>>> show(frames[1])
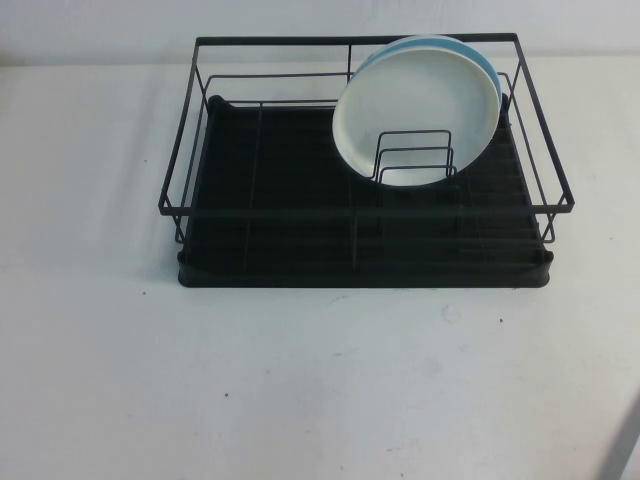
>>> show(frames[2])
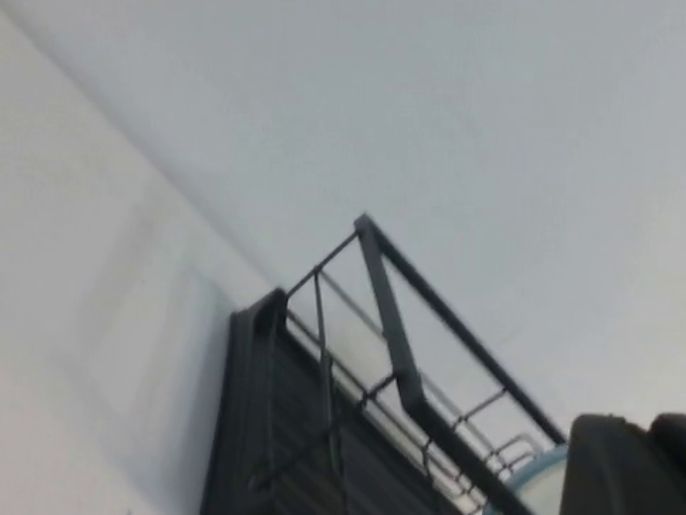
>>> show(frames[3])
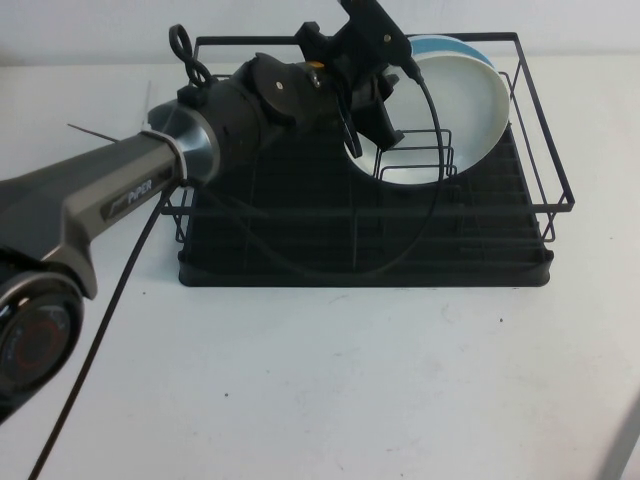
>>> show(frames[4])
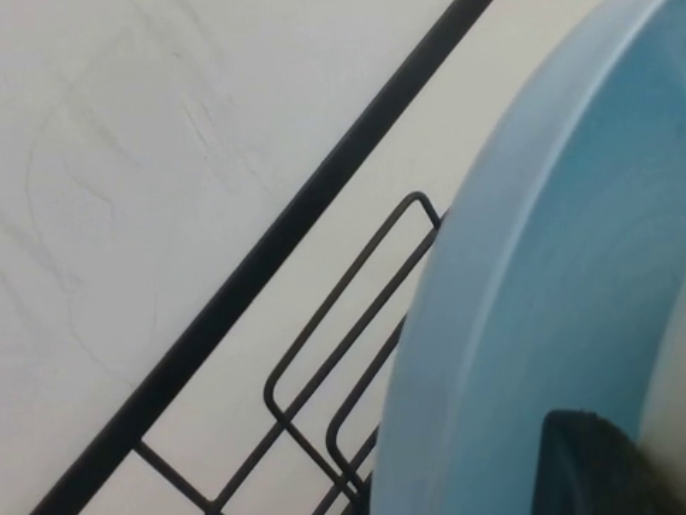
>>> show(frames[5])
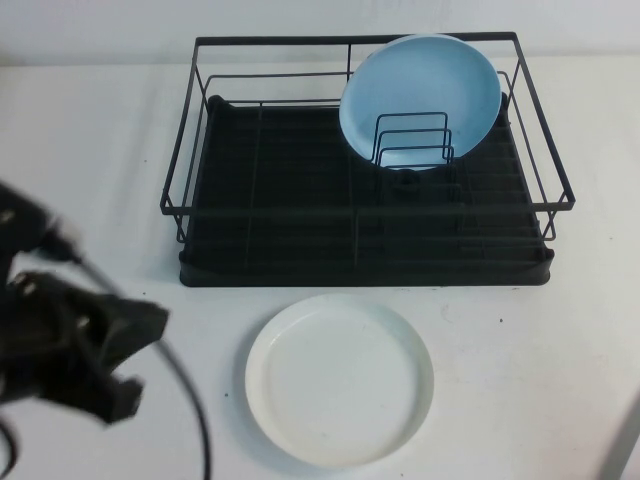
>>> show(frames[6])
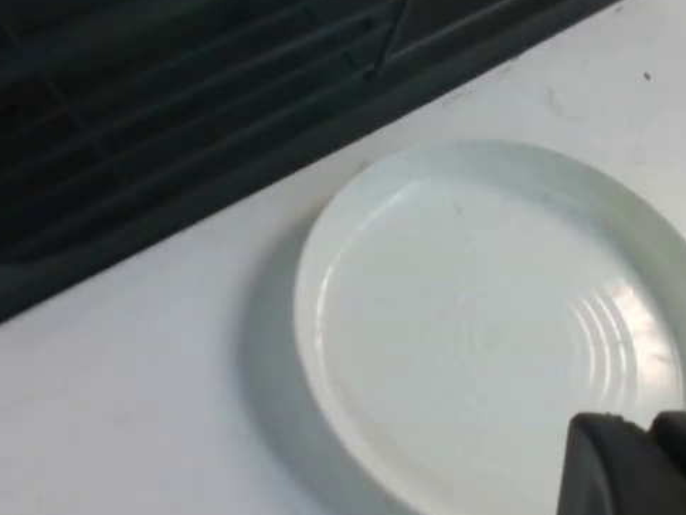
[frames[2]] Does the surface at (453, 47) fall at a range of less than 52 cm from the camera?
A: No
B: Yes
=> A
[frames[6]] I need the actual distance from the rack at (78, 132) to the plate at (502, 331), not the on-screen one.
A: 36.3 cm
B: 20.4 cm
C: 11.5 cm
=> B
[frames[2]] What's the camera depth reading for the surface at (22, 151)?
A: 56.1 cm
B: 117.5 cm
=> A
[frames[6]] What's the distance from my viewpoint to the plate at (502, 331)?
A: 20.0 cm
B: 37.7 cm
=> B
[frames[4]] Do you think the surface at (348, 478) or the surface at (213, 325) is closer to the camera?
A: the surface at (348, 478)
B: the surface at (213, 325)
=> B
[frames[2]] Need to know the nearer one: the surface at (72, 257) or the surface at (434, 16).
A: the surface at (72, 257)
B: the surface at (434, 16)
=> A
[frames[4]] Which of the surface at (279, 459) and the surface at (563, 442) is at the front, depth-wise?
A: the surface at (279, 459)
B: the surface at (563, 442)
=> B
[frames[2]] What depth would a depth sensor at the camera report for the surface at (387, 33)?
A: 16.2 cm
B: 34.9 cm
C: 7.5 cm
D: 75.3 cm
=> D
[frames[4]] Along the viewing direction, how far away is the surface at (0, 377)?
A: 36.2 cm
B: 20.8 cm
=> A
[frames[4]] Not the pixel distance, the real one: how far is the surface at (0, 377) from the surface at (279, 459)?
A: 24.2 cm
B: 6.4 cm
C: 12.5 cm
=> C
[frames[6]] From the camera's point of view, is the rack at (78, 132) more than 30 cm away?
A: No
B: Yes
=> B
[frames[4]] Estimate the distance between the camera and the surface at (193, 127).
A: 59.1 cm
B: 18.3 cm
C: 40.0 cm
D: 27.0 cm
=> C
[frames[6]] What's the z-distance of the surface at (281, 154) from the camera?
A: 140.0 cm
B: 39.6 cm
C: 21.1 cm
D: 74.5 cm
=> B
